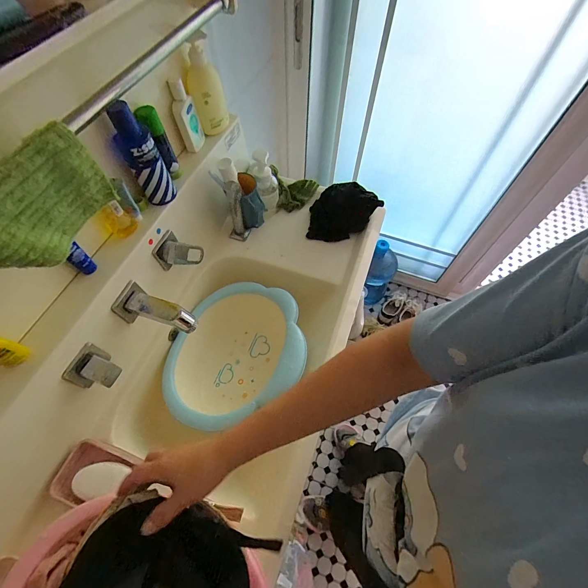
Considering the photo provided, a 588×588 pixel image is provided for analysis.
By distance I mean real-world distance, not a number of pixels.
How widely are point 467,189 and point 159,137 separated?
115.2 centimetres

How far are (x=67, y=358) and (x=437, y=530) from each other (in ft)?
1.93

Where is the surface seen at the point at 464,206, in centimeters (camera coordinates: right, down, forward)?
(71.2, -36.6, 129.8)

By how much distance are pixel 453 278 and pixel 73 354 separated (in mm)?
1532

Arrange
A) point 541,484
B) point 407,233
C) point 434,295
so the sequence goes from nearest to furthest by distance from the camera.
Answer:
point 541,484 < point 407,233 < point 434,295

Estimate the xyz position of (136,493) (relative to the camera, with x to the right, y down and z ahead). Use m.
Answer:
(-0.192, 0.243, 0.378)

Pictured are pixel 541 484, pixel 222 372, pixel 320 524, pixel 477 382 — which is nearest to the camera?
pixel 541 484

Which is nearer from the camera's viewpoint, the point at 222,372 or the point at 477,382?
the point at 477,382

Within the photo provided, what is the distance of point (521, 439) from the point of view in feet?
0.66

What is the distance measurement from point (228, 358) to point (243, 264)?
0.736ft

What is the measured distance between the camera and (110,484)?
18.53 inches

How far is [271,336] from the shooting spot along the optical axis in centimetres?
74.1

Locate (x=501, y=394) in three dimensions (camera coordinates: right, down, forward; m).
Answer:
(0.154, 0.074, 0.230)

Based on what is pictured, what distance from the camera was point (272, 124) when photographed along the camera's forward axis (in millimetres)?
1230

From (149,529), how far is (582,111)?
49.69 inches

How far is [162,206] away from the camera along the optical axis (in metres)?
0.58

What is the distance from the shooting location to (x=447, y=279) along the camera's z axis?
153.1 centimetres

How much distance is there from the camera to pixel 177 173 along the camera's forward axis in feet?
2.01

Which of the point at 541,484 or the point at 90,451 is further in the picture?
the point at 90,451

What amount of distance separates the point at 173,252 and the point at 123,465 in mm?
368

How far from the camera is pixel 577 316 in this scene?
19.3 centimetres

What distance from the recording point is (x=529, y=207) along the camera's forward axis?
1097mm

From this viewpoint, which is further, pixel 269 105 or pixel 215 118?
pixel 269 105
